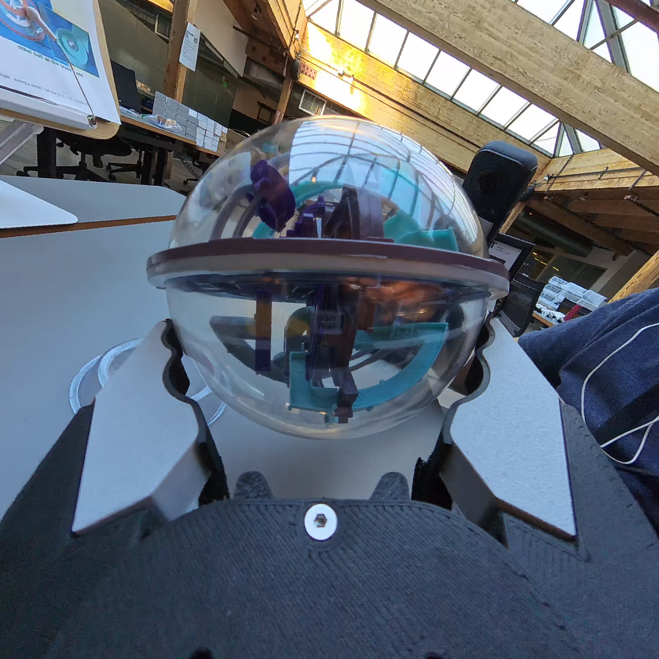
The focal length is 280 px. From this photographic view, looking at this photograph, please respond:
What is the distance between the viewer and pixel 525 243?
33.25 inches

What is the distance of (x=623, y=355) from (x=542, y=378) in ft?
1.12

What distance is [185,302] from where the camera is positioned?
0.318ft

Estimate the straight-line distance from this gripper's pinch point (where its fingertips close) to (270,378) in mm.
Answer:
66

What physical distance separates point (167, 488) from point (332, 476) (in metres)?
0.20

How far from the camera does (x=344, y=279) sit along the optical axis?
0.262 ft

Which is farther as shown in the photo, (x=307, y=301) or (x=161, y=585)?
(x=307, y=301)

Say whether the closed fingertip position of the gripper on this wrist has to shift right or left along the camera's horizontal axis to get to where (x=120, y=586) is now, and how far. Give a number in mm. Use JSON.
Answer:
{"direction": "left", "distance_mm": 32}

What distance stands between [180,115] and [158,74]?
3.60 metres

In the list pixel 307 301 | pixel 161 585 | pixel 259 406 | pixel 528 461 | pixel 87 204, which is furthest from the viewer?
pixel 87 204

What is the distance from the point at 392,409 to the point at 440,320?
1.55 inches

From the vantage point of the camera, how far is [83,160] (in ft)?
7.67

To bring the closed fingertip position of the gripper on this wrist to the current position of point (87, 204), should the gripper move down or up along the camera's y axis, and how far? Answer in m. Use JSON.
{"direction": "up", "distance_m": 0.200}

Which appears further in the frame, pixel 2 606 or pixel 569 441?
pixel 569 441

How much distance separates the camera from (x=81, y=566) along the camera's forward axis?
0.158ft

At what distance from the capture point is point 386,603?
4.1cm

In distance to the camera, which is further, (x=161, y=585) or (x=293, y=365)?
(x=293, y=365)

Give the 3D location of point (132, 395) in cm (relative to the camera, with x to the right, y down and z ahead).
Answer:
(-5.8, 1.9, 8.2)

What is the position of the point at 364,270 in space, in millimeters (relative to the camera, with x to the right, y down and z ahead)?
(9, -16, 74)

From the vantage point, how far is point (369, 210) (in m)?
0.09

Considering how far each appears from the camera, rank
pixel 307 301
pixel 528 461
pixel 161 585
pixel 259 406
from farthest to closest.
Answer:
pixel 259 406, pixel 307 301, pixel 528 461, pixel 161 585

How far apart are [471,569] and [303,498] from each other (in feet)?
0.64

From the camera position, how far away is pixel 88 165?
285.6cm

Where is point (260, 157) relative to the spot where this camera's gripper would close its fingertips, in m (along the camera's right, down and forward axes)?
(-0.025, -0.049, -0.051)

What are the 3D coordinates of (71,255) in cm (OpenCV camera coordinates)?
(-31.4, -9.1, 33.7)

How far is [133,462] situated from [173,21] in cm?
547.3

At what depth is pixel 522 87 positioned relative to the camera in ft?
11.24
